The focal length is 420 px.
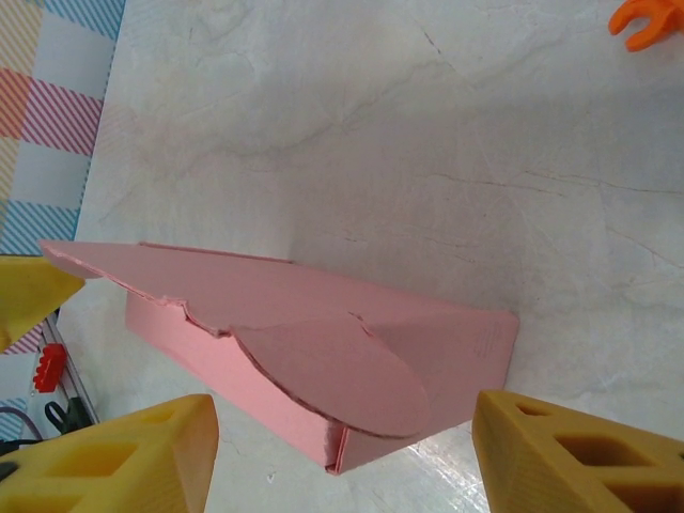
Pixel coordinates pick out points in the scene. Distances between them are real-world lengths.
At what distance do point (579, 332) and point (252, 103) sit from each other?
0.28m

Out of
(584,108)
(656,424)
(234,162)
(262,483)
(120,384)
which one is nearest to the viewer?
(656,424)

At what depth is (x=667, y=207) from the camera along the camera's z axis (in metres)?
0.15

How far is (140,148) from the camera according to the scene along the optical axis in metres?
0.47

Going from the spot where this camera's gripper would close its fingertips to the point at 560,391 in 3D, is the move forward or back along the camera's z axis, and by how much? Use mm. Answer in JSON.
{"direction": "forward", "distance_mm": 71}

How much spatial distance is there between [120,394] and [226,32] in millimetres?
385

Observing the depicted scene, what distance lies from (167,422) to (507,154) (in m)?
0.17

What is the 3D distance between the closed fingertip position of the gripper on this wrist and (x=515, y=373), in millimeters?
113

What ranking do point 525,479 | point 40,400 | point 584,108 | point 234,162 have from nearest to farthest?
point 525,479
point 584,108
point 234,162
point 40,400

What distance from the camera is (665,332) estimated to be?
0.471 feet

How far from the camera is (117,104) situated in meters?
0.54

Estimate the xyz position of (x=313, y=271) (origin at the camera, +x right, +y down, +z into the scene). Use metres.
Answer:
(-0.013, 0.008, 0.232)

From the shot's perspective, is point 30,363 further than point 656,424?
Yes

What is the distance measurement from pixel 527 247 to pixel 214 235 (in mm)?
252

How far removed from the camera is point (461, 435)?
0.19 m

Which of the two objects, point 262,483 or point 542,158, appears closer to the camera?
point 542,158

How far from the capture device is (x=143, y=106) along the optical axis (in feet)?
1.56

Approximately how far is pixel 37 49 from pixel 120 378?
45.1 cm

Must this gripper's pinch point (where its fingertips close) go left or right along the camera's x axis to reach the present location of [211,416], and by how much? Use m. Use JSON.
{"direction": "left", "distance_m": 0.029}

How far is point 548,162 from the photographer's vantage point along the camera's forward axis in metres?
0.17

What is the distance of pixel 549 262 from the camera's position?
171 mm

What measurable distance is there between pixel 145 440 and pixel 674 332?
0.16 meters

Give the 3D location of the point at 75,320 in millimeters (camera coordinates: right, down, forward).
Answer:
(-368, 87, 585)

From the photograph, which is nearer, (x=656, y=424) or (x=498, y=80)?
(x=656, y=424)

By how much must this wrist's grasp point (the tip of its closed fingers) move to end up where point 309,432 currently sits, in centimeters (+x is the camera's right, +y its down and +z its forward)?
(-0.9, 1.2, 1.9)

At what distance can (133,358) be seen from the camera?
0.44 metres

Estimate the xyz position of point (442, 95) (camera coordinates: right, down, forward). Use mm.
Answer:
(54, -82, 211)
